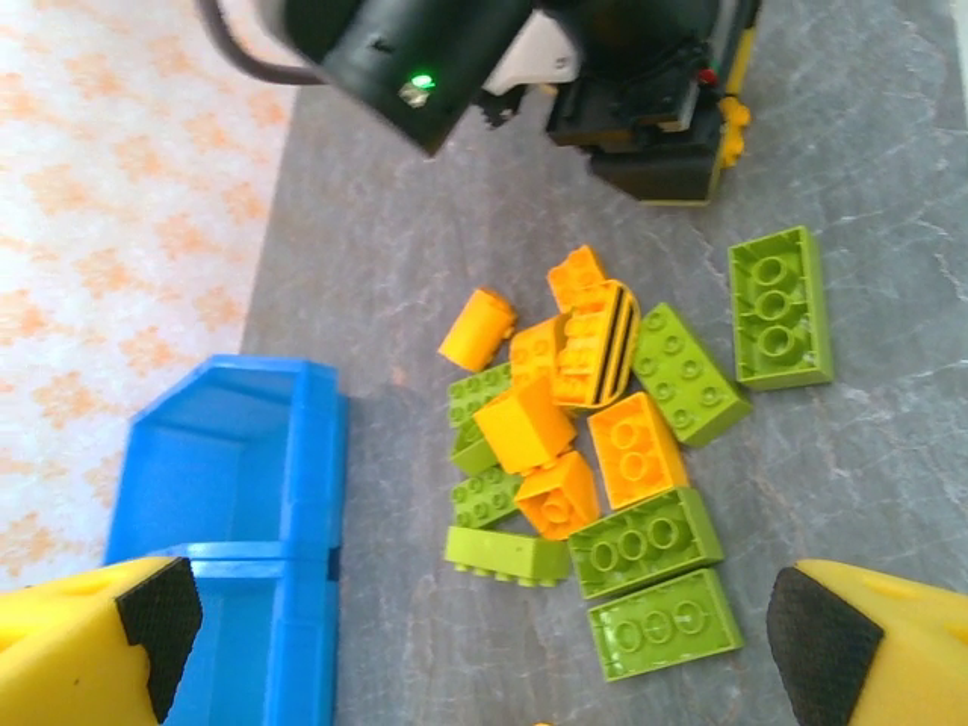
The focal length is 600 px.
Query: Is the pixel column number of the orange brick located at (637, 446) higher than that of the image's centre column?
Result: yes
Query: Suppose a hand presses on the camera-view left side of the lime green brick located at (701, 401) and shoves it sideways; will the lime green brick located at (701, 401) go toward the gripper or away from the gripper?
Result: away from the gripper
